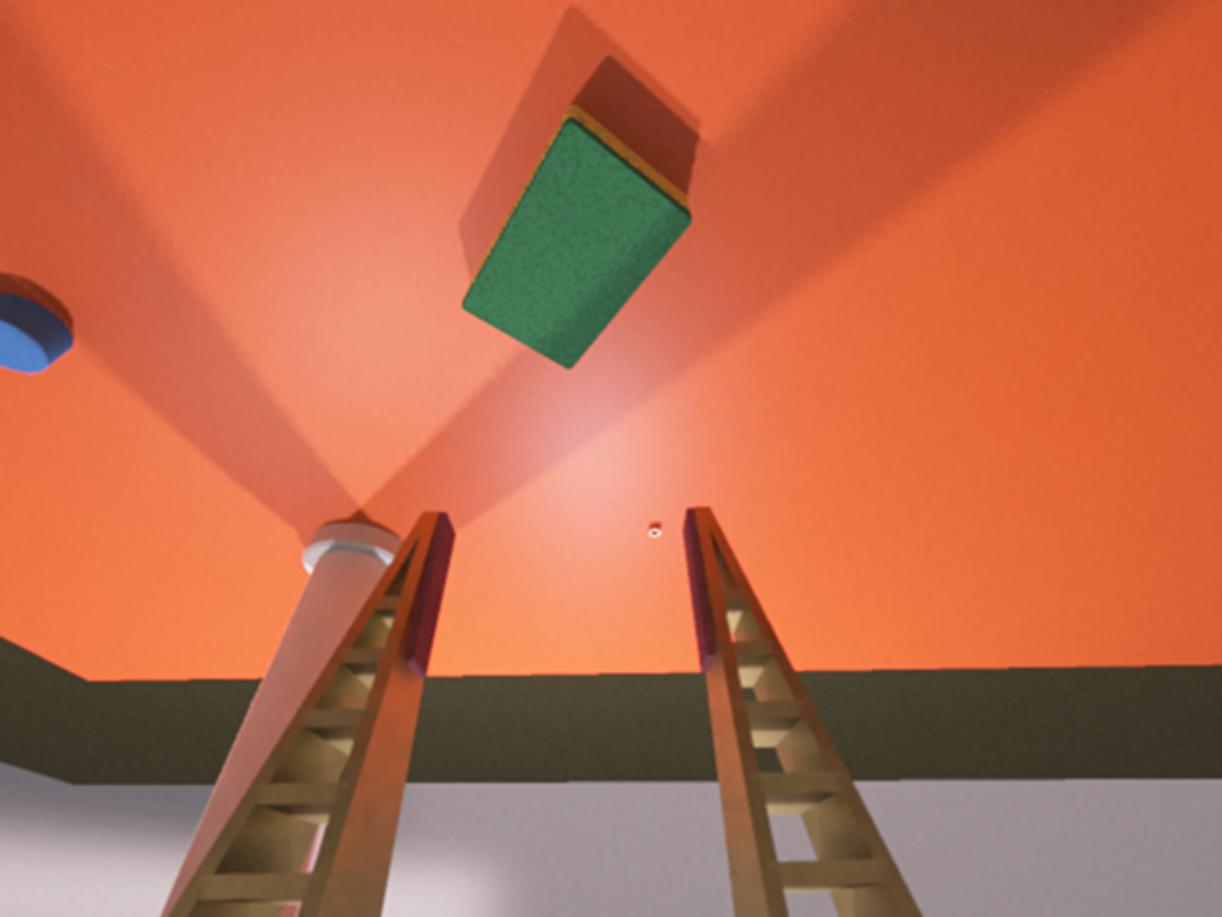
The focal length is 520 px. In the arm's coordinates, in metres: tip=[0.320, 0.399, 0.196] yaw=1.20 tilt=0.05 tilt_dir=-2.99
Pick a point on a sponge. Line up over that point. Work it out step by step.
Sponge: at (575, 241)
Going straight down, the gripper lands at: (588, 256)
Error right in the picture: about -0.006 m
Error up in the picture: about 0.006 m
Picture right, in the arm's axes = (cos(yaw), sin(yaw)) = (cos(1.20), sin(1.20)) = (0.362, 0.932)
Picture up, in the arm's axes = (-sin(yaw), cos(yaw)) = (-0.932, 0.362)
Move = error right * picture right + error up * picture up = -0.006 * (0.362, 0.932) + 0.006 * (-0.932, 0.362) = (-0.008, -0.003) m
Goal = tip + move = (0.320, 0.399) + (-0.008, -0.003) = (0.312, 0.396) m
Distance to move = sqrt((-0.008)^2 + (-0.003)^2) = 0.009 m
Lined up to begin with (within 0.02 m)? 0.009 < 0.02, so yes
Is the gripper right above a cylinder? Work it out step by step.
Cylinder: at (31, 335)
Going straight down, the gripper lands at: (588, 256)
Error right in the picture: about -0.306 m
Error up in the picture: about -0.048 m
Picture right, in the arm's axes = (cos(yaw), sin(yaw)) = (cos(1.20), sin(1.20)) = (0.362, 0.932)
Picture up, in the arm's axes = (-sin(yaw), cos(yaw)) = (-0.932, 0.362)
Move = error right * picture right + error up * picture up = -0.306 * (0.362, 0.932) + (-0.048) * (-0.932, 0.362) = (-0.066, -0.303) m
Goal = tip + move = (0.320, 0.399) + (-0.066, -0.303) = (0.254, 0.096) m
Distance to move = sqrt((-0.066)^2 + (-0.303)^2) = 0.310 m
Lined up (within 0.02 m)? 0.310 >= 0.02, so no
